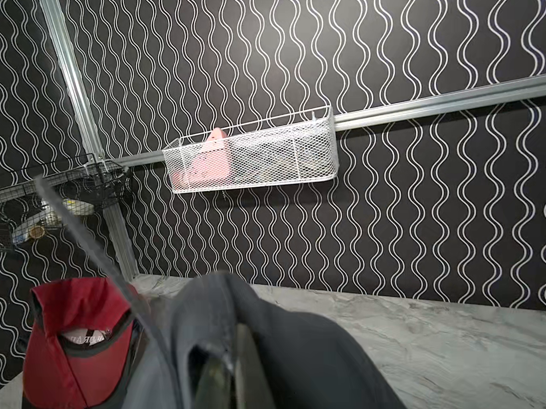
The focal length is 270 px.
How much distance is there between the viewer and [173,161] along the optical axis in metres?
0.637

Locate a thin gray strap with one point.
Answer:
(112, 272)

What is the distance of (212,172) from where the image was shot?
61.3 cm

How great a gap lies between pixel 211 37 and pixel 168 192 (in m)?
0.437

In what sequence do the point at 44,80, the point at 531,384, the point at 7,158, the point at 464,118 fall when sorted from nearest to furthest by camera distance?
the point at 531,384
the point at 464,118
the point at 7,158
the point at 44,80

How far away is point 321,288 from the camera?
2.504ft

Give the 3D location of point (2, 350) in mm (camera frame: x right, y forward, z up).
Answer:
(-681, 599, -344)

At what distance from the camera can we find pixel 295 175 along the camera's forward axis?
0.580 meters

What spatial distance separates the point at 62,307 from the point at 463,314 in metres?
0.810

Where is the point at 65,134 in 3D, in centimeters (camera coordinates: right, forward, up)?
(-65.7, 74.9, 20.7)

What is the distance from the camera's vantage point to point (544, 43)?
1.586 ft

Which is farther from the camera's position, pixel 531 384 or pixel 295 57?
pixel 295 57

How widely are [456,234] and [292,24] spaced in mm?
542

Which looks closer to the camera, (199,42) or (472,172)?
(472,172)

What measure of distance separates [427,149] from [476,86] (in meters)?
0.124

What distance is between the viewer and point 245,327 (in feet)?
0.303

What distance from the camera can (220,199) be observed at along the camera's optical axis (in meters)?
0.767

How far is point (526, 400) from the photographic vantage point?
45.9 centimetres
